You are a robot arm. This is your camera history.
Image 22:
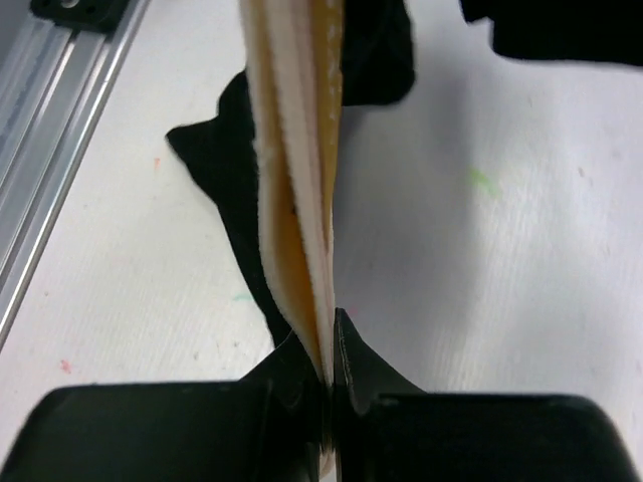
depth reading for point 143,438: 3.0 cm
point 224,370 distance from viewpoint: 20.9 cm
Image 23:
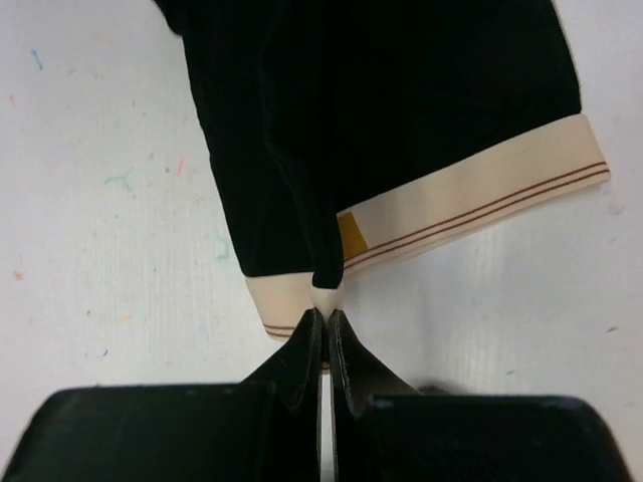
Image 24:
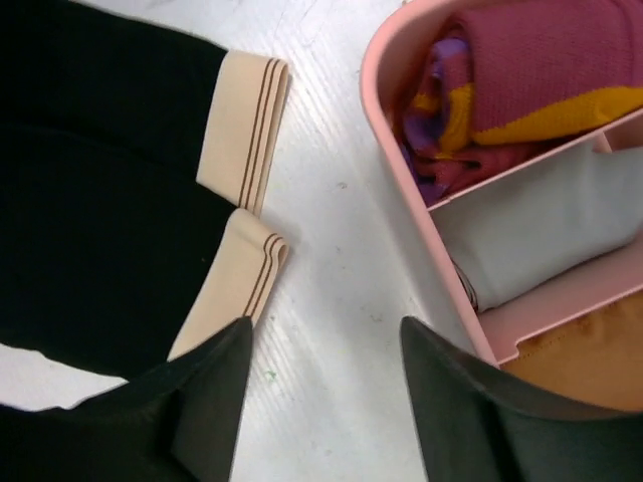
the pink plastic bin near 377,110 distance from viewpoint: 12.7 cm
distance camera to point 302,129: 21.2 cm
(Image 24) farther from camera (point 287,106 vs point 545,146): Point 287,106
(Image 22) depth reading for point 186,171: 23.9 cm
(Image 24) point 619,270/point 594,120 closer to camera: Point 594,120
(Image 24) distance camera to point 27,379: 23.2 cm
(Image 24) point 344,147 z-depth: 21.2 cm
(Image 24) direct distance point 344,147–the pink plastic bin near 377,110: 8.6 cm
